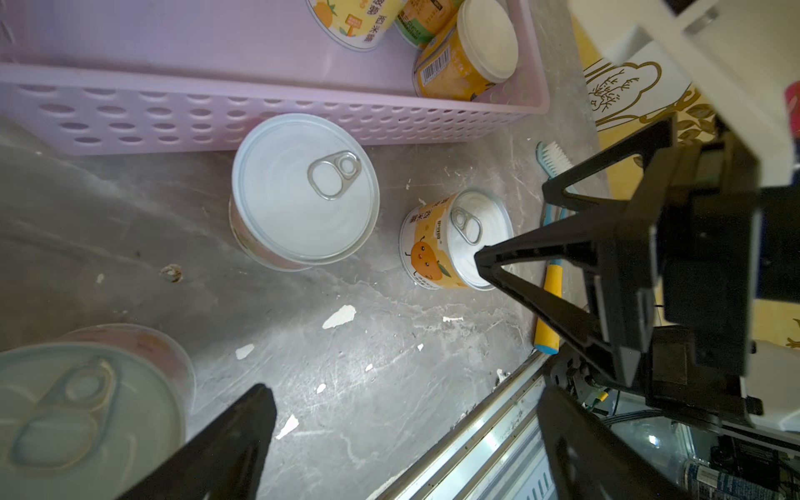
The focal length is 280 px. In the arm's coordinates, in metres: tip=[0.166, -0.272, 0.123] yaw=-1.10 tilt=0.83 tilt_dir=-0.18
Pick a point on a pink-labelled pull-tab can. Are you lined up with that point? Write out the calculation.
Pink-labelled pull-tab can: at (86, 411)
Where the gripper would land if it went straight down: (307, 345)
Offset right in the image ≈ -0.089 m
Offset up in the image ≈ -0.003 m
Image right, in the arm's axes = (cos(yaw), sin(yaw)) = (cos(-1.10), sin(-1.10)) = (0.454, -0.891)
Image up, in the arm's axes = (-sin(yaw), cos(yaw)) = (0.891, 0.454)
Move = offset right * image right + offset up * image up = -0.089 * (0.454, -0.891) + (-0.003) * (0.891, 0.454) = (-0.043, 0.078) m
New position = tip + move = (0.166, -0.272) + (-0.043, 0.078) = (0.123, -0.194) m
Length of the move = sqrt((-0.043)^2 + 0.078^2) = 0.089 m
Lined up (within 0.02 m)? 0.089 >= 0.02, so no
